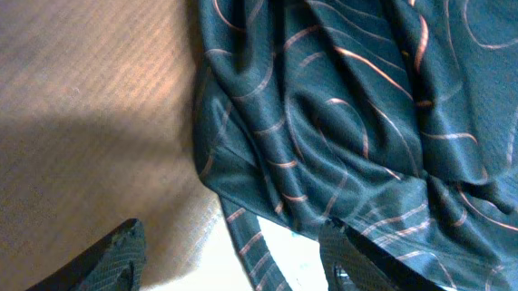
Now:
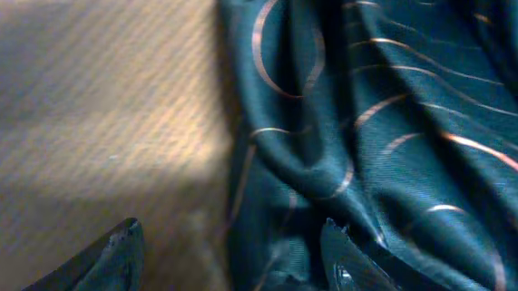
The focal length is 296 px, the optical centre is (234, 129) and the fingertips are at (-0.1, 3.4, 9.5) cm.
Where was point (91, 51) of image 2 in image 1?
out of view
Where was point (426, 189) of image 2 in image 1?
[325, 89]
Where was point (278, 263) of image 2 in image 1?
[221, 140]
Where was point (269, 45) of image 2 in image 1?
out of view
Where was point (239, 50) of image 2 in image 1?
out of view
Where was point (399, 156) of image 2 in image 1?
[310, 68]
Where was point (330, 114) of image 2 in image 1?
[265, 41]
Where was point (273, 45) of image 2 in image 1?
out of view
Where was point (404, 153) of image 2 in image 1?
[313, 66]
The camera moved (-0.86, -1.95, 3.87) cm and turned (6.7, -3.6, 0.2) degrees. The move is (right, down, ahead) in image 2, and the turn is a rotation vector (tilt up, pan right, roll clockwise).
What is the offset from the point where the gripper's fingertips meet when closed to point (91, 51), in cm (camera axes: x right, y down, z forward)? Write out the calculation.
In image 1: out of view, so can't triangulate
Depth ≈ 11.7 cm
Right of the camera = (x − centre x) × depth ÷ focal length = (91 − 234) × 11.7 ÷ 296 = -5.7 cm
Down from the camera = (y − centre y) × depth ÷ focal length = (51 − 129) × 11.7 ÷ 296 = -3.1 cm
Offset = (right, down, depth) − fingertips = (-5.7, -3.1, 11.7) − (-0.1, 3.4, 9.5) = (-5.6, -6.5, 2.2) cm
If I closed now, would that point be between the fingertips? no
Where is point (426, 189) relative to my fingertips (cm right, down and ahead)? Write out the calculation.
In image 1: (325, 89)
Lens distortion: small
Corrected for the turn = (325, 89) rotated by (-6.7, 3.6, -0.2) degrees = (345, 123)
Parallax in x = 345 − 426 = -81 px
Pixels from centre = 345 − 234 = 111 px
Depth = (focal length × move right − pixels from centre × move ahead) ÷ parallax = (296 × (-0.86) − 111 × 3.87) ÷ (-81) = (-254.56 − 429.57) ÷ (-81) = -684.13 ÷ (-81) = 8.4 cm
Right of the camera = (x − centre x) × depth ÷ focal length = (426 − 234) × 8.4 ÷ 296 = 5.4 cm
Down from the camera = (y − centre y) × depth ÷ focal length = (189 − 129) × 8.4 ÷ 296 = 1.7 cm
Offset = (right, down, depth) − fingertips = (5.4, 1.7, 8.4) − (-0.1, 3.4, 9.5) = (5.5, -1.7, -1.1) cm
If I closed now, would that point be between the fingertips? no
